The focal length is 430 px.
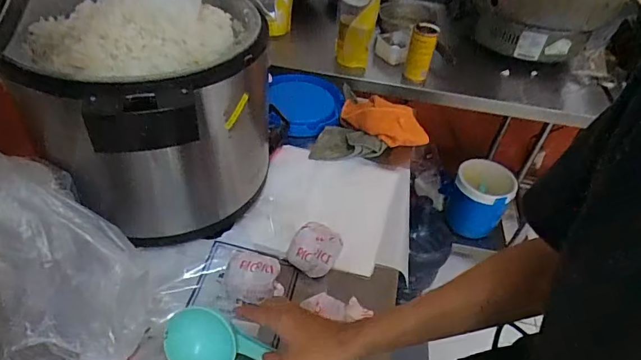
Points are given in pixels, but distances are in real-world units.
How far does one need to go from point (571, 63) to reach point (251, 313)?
127.9 centimetres

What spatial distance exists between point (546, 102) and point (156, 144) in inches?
47.54

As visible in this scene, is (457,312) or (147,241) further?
(147,241)

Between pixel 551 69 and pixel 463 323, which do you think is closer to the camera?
pixel 463 323

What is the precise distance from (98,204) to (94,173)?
0.059 meters

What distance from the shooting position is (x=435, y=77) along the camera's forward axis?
1.276m

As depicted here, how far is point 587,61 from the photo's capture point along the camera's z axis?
140.5 cm

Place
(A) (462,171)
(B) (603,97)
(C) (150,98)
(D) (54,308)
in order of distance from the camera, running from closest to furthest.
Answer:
(D) (54,308), (C) (150,98), (B) (603,97), (A) (462,171)

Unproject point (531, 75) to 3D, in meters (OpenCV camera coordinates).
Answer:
(0.652, -0.324, 1.331)

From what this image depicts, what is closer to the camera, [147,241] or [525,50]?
[147,241]

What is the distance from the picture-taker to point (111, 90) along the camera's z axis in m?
0.484

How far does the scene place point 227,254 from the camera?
0.702 meters

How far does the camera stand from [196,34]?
60.6 cm

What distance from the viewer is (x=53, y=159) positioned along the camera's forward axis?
0.573 meters

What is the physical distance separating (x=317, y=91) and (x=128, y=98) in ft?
2.050

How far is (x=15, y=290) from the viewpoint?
1.434 feet

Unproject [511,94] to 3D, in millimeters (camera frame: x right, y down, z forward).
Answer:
(583, -262, 1318)

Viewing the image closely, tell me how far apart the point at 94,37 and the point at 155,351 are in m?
0.419

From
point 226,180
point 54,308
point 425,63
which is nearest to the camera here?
point 54,308

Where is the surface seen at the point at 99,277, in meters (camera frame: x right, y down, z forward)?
(-0.230, 0.101, 0.448)

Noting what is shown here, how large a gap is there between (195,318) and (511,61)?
1216 millimetres

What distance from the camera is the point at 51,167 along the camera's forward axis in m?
0.574

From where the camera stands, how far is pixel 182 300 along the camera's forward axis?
66.4 cm
